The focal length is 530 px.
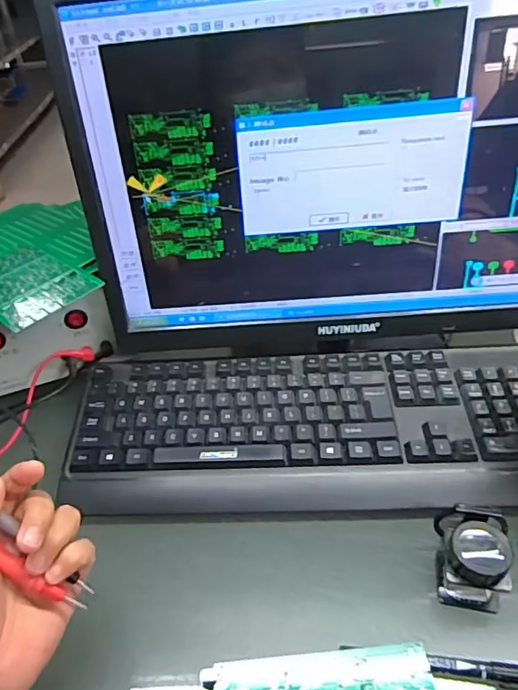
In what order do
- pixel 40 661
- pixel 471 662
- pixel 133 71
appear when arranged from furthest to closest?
pixel 133 71 → pixel 471 662 → pixel 40 661

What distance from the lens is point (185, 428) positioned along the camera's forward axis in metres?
0.476

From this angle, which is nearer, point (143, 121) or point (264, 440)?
point (143, 121)

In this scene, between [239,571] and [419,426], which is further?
[419,426]

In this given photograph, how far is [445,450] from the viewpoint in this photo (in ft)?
1.470

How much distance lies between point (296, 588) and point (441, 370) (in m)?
0.242

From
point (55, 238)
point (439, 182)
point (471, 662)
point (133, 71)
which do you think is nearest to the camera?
point (471, 662)

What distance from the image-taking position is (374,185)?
44.1cm

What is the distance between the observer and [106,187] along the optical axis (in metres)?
0.438

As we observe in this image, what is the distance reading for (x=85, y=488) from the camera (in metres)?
0.451

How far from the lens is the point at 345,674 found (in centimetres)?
31.7

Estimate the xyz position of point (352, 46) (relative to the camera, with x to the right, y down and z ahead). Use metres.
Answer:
(0.150, -0.483, 0.885)

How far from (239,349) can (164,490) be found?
20.2 centimetres

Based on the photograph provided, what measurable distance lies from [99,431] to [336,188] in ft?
0.974

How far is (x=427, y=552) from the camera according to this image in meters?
0.407

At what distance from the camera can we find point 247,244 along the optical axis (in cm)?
46.5

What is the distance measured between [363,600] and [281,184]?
32.7cm

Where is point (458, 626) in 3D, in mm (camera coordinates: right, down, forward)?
(138, 196, 369)

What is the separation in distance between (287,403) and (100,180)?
251 millimetres

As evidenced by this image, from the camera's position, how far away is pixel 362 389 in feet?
1.618

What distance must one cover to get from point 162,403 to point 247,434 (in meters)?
0.089

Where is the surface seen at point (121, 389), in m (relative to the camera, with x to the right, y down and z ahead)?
(-0.136, 0.045, 0.514)

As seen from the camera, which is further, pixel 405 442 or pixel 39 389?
pixel 39 389
